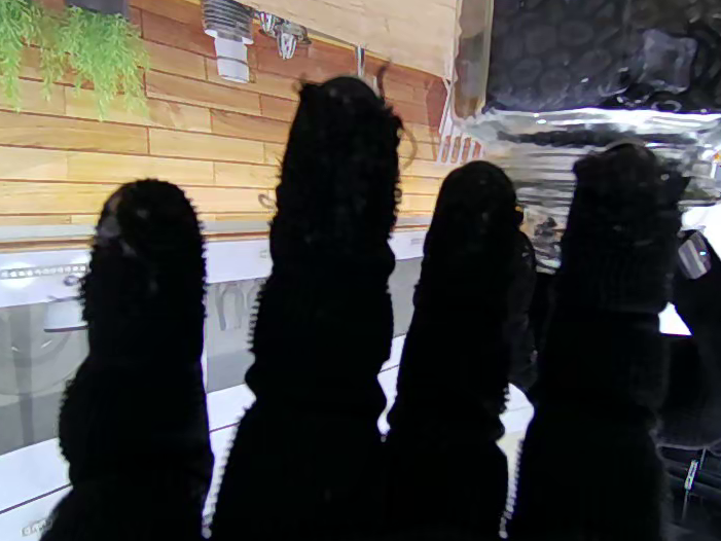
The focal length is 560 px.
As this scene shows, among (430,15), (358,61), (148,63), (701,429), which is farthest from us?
(358,61)

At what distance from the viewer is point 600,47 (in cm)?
18.1

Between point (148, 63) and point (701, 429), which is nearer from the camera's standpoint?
point (701, 429)

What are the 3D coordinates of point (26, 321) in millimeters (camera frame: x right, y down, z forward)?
(-284, 43, 489)

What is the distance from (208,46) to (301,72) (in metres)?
0.138

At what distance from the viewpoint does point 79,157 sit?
20.23 inches

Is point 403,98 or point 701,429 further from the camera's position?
point 403,98

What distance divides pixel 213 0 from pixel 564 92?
531 mm

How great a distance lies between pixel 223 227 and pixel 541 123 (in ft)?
1.600

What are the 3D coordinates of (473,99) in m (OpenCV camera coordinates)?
(0.044, -0.066, 0.215)

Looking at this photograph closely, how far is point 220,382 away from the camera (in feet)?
2.124

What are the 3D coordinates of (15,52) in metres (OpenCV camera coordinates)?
(-0.285, -0.181, 0.470)

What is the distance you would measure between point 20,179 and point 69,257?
0.254 ft

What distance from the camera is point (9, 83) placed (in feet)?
1.534

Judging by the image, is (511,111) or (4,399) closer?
(511,111)

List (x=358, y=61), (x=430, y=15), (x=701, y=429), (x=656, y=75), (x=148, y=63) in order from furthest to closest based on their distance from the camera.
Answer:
1. (x=358, y=61)
2. (x=148, y=63)
3. (x=430, y=15)
4. (x=701, y=429)
5. (x=656, y=75)

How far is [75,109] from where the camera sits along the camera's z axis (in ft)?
1.666

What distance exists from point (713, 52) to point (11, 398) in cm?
54.1

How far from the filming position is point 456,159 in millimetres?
984

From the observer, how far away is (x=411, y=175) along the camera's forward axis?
90.3cm

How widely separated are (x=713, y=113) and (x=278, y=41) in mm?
592

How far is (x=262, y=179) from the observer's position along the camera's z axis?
2.211 ft

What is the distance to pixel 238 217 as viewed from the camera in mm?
650
